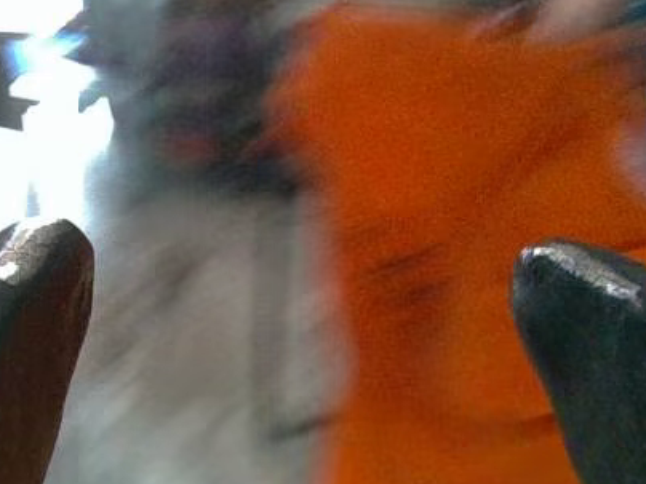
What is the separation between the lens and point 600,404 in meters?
0.083

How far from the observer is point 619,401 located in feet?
0.261

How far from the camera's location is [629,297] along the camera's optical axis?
0.264ft

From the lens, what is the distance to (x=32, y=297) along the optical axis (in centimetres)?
7.2

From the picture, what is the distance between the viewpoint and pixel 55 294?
0.263ft

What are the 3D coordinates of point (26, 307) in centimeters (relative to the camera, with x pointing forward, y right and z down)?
(7.0, -3.3, 0.7)

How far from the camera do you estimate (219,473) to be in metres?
1.005

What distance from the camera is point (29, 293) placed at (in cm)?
7.2

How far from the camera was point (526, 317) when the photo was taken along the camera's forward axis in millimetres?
104

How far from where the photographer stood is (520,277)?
108 mm
